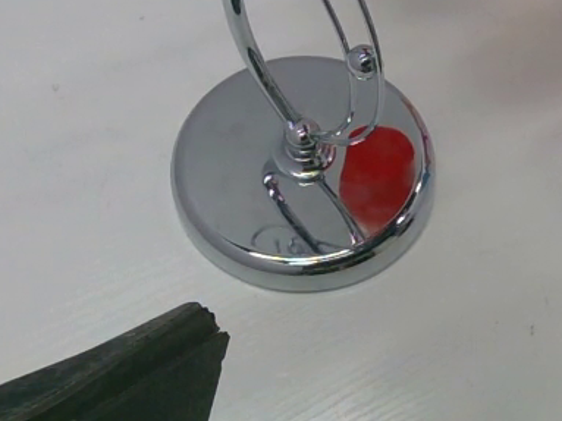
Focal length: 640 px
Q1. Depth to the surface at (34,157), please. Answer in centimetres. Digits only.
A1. 39.5

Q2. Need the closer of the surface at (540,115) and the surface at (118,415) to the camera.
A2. surface at (118,415)

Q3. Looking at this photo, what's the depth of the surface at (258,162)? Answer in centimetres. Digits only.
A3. 35.7

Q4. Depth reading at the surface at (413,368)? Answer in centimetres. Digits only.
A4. 31.2

